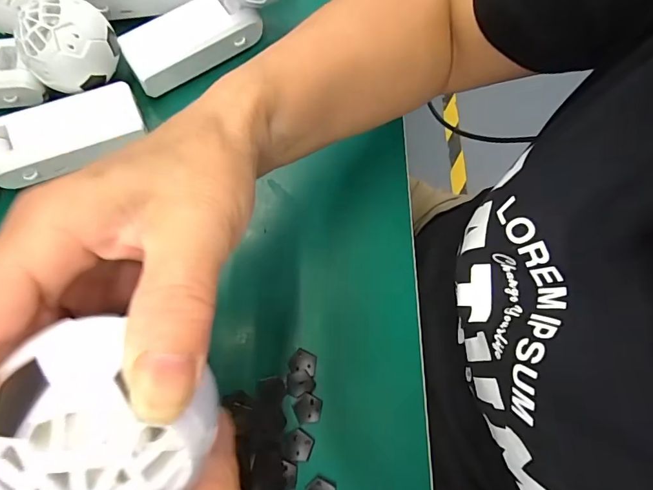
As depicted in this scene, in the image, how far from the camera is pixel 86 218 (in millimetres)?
116

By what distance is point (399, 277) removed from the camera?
12.14 inches

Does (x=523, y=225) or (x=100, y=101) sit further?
(x=100, y=101)

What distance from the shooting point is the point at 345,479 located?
26.2 cm

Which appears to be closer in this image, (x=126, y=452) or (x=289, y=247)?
(x=126, y=452)

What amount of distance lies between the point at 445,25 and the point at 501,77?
5.8 cm

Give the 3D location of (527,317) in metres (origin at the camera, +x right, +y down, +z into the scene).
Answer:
(0.094, 0.034, 0.201)

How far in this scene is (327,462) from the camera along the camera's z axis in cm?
26.4

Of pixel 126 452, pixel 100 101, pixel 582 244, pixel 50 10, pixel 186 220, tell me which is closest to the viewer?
pixel 126 452

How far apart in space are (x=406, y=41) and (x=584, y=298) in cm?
15.6

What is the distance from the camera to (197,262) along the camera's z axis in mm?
115

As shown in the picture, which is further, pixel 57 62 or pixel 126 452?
pixel 57 62

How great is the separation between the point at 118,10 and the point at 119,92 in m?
0.086

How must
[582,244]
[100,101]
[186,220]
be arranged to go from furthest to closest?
[100,101] → [582,244] → [186,220]

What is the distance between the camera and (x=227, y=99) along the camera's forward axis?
16.4cm

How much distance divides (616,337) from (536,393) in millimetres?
38

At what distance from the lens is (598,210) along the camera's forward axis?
0.182m

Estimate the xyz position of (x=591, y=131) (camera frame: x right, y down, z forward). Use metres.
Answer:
(0.111, -0.048, 0.182)

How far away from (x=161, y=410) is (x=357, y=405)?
0.194m

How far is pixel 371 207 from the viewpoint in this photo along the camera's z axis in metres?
0.315

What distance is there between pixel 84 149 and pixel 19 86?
0.076 meters

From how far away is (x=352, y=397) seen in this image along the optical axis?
27.4cm

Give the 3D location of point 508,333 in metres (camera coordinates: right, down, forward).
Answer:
(0.085, 0.042, 0.200)
